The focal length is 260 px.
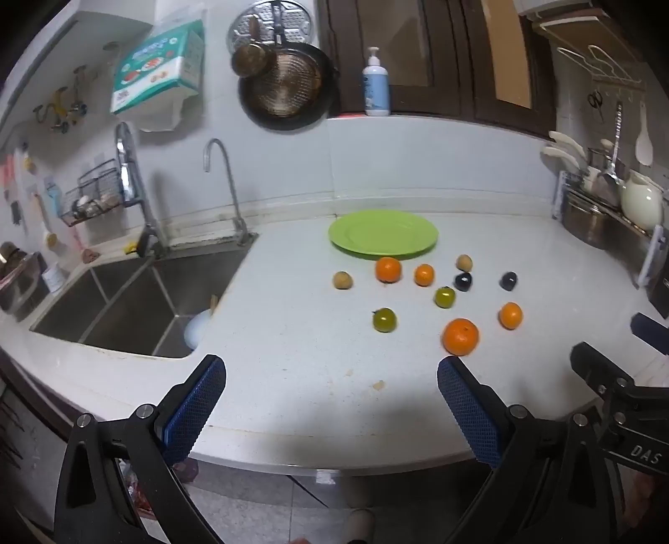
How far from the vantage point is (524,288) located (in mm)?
328

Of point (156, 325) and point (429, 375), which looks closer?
point (429, 375)

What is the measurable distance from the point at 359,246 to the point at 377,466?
36.4 centimetres

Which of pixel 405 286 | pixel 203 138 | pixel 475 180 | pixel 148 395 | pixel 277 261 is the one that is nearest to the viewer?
pixel 148 395

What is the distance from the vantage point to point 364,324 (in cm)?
30.9

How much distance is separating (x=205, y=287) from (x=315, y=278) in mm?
367

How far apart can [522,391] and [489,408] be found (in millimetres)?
209

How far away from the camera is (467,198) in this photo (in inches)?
22.88

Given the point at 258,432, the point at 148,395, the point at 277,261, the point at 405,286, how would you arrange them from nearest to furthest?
1. the point at 258,432
2. the point at 148,395
3. the point at 405,286
4. the point at 277,261

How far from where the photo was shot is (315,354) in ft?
0.91

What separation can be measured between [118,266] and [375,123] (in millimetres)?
821

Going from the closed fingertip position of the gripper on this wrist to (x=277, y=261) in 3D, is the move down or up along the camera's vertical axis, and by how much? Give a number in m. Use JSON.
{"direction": "up", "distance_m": 0.076}

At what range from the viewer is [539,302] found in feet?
0.97

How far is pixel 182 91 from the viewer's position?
372 mm

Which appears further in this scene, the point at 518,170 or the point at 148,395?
the point at 518,170

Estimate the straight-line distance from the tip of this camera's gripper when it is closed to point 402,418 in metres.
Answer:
0.13

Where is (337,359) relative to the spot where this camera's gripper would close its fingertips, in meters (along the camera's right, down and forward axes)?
(0.007, 0.047, 0.139)

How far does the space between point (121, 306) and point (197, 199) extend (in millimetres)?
347

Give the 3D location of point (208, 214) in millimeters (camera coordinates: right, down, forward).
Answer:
(-337, -189, 629)

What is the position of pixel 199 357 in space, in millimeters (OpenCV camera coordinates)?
(-164, 92, 280)

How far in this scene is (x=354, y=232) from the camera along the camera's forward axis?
1.709 ft

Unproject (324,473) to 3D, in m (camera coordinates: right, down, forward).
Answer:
(-0.006, 0.160, 0.175)

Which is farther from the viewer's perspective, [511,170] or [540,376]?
[511,170]

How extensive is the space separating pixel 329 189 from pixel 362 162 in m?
0.10

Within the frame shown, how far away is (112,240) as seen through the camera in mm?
668

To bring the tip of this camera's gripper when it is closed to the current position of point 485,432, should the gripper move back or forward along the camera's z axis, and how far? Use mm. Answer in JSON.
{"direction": "back", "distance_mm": 70}

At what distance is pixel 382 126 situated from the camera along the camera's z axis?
0.51m
